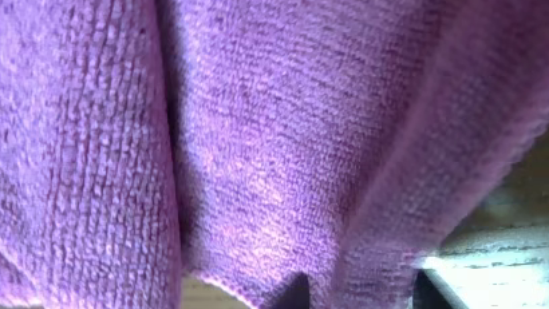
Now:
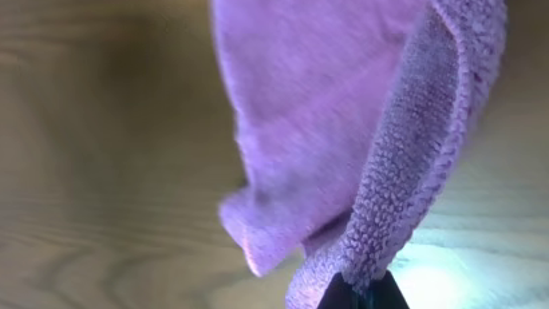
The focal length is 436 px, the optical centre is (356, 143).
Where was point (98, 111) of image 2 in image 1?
out of view
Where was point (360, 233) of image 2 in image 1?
moved
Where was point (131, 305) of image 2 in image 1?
out of view
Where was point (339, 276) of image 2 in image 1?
on the gripper
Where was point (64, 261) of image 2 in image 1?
out of view
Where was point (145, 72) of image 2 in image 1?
out of view
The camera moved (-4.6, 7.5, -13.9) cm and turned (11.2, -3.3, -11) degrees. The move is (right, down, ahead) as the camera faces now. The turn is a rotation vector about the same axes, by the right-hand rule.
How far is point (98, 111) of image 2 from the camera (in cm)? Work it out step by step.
Same point in image 1: out of view, so can't triangulate
Depth by eye: about 36.7 cm
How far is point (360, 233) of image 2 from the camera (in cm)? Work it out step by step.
Same point in image 1: it moved, so can't triangulate
Depth by eye: about 9.3 cm
